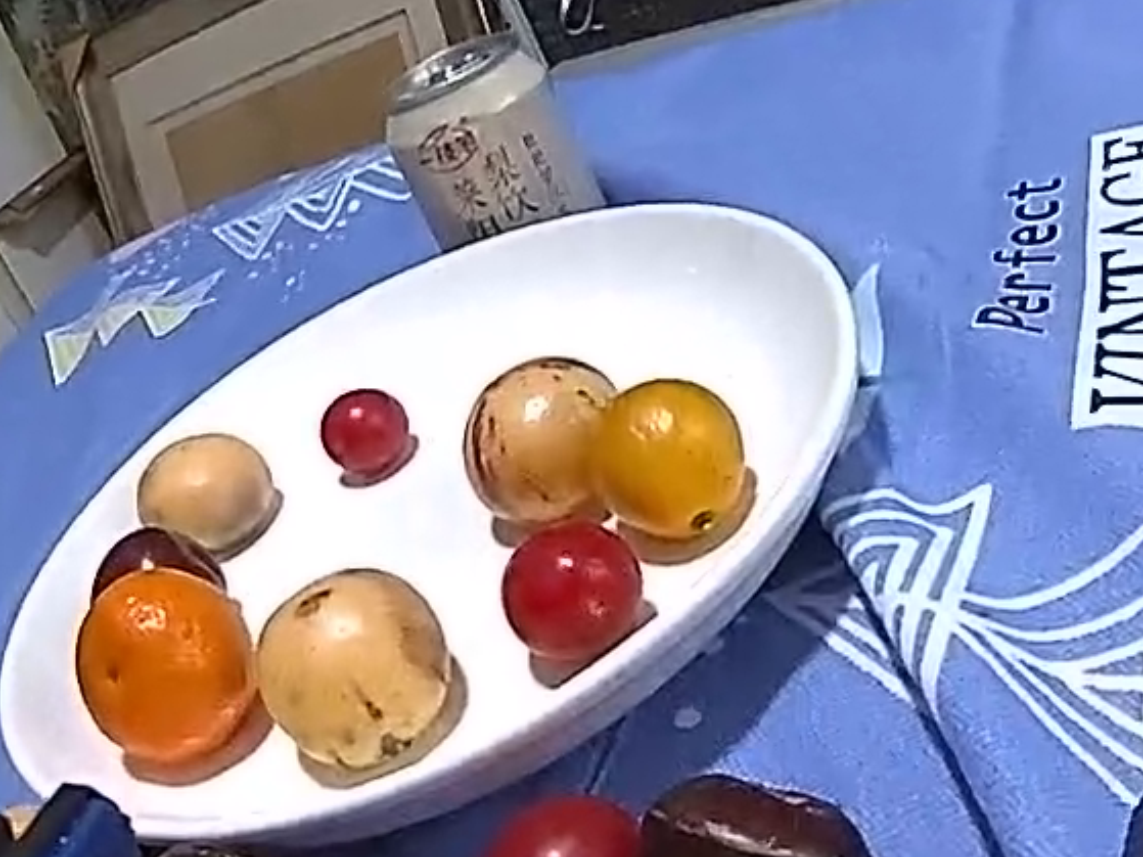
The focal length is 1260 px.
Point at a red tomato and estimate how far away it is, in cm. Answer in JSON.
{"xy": [565, 583], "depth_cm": 26.2}
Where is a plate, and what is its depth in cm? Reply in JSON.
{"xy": [655, 289], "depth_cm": 39.0}
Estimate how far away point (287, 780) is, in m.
0.283
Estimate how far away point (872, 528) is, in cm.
27.1
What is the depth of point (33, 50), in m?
1.574
